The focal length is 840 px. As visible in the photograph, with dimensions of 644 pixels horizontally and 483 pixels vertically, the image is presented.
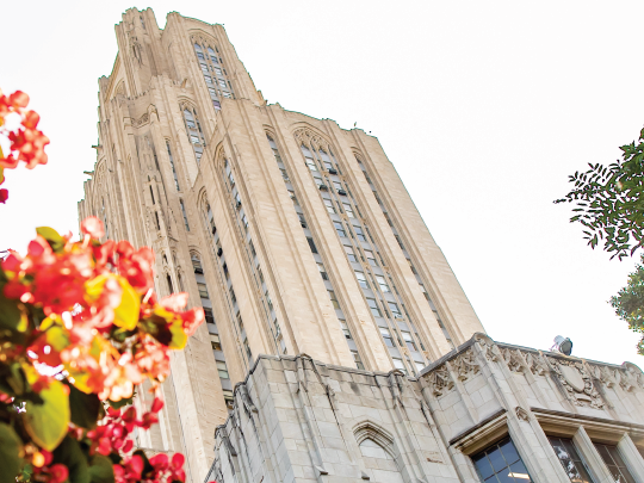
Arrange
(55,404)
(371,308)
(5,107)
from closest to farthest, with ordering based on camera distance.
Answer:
(55,404) < (5,107) < (371,308)

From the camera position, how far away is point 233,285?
53540mm

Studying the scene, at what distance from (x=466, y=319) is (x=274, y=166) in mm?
16581

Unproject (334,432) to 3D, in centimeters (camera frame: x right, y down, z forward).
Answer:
(28, 453, 1990)

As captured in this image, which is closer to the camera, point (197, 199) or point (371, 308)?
point (371, 308)

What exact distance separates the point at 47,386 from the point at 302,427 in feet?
57.2

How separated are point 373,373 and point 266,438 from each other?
341 cm

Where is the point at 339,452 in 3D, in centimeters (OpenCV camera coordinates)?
(39, 488, 1939)

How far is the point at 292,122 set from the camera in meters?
61.2

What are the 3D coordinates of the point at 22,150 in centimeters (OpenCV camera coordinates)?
(-122, -37, 339)

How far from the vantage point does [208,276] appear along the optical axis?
192 ft

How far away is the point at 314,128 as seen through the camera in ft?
202

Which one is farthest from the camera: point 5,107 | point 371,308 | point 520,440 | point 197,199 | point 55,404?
point 197,199

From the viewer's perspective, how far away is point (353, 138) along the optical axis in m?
62.9

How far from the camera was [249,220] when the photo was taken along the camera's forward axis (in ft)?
168

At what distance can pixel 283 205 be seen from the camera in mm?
50959

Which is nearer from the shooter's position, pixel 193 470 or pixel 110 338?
pixel 110 338

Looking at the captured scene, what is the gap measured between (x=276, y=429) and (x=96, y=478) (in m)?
17.1

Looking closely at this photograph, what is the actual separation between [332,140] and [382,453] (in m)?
42.9

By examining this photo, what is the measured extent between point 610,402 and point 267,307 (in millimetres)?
27822

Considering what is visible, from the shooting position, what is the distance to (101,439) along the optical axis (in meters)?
3.57

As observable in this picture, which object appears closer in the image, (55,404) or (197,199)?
(55,404)

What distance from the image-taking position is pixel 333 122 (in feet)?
207
